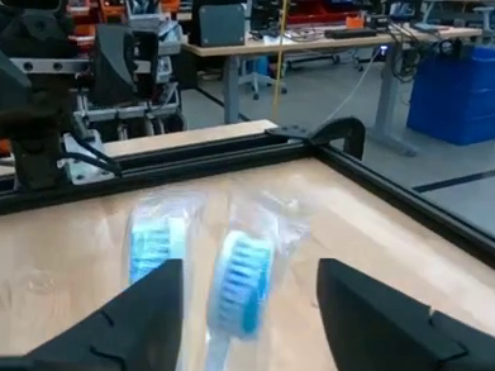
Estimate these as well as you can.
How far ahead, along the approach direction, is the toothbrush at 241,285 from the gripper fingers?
0.4 in
